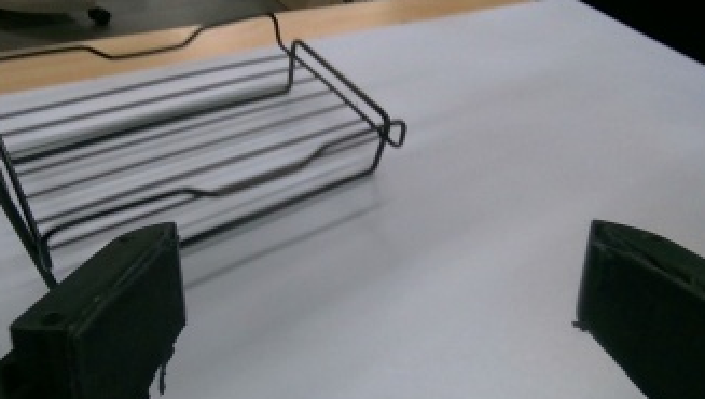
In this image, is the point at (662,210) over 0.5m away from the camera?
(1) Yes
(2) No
2
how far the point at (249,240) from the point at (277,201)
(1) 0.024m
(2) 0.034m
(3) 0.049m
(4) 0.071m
2
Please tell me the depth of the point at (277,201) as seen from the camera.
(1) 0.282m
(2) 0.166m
1
